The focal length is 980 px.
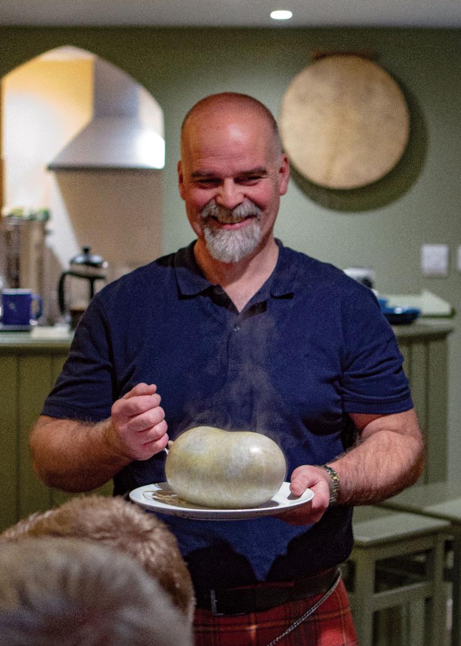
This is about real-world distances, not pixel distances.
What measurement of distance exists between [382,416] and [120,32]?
3.17m

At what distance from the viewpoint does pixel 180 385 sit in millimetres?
1531

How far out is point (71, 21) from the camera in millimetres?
4239

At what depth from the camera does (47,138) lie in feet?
21.5

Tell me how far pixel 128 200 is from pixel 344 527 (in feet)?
16.5

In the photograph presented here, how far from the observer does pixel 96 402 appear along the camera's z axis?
1.58 meters

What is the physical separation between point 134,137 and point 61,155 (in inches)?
18.3

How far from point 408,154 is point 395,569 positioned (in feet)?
6.44

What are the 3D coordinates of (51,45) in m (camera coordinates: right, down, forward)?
(-0.78, -1.21, 4.31)

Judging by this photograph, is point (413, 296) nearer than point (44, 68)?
Yes

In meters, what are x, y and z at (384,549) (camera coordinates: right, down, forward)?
(0.42, 0.62, 2.65)

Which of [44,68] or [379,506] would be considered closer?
[379,506]

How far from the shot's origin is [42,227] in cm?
577

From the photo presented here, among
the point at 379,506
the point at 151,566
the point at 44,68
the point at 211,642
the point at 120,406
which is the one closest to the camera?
the point at 151,566

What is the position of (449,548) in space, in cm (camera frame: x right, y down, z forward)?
(71, 73, 315)

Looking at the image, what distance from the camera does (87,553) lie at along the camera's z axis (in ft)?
1.47

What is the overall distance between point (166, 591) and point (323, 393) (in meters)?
0.75

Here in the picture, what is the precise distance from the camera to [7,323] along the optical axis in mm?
3842

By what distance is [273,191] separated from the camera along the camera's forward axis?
1555 millimetres

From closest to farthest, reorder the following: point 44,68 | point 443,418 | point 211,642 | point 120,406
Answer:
1. point 120,406
2. point 211,642
3. point 443,418
4. point 44,68

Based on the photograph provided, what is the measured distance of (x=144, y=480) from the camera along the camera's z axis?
153 centimetres

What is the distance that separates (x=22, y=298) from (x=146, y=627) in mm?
3496
